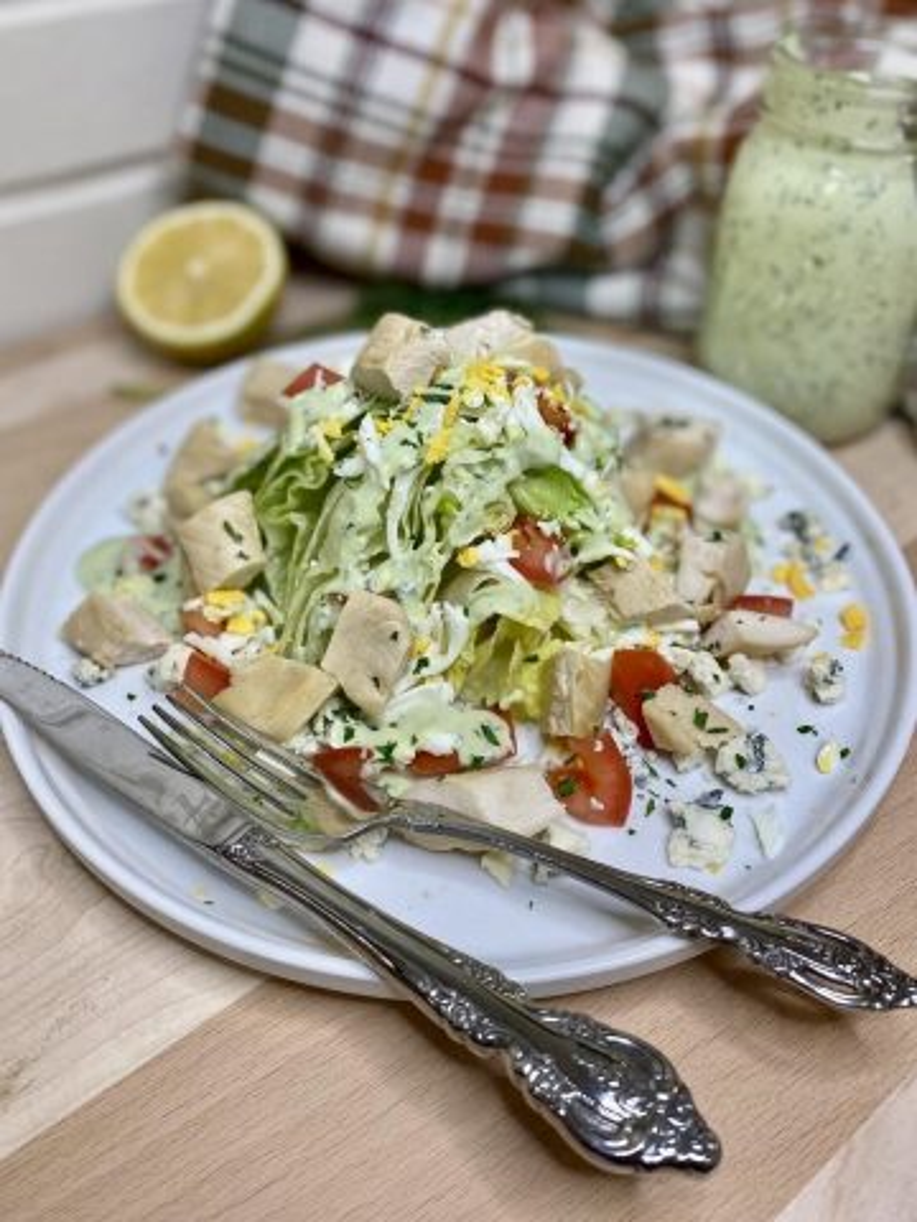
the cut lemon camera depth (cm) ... 74.4
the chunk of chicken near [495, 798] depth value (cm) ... 51.9
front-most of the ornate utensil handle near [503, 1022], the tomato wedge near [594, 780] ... ornate utensil handle
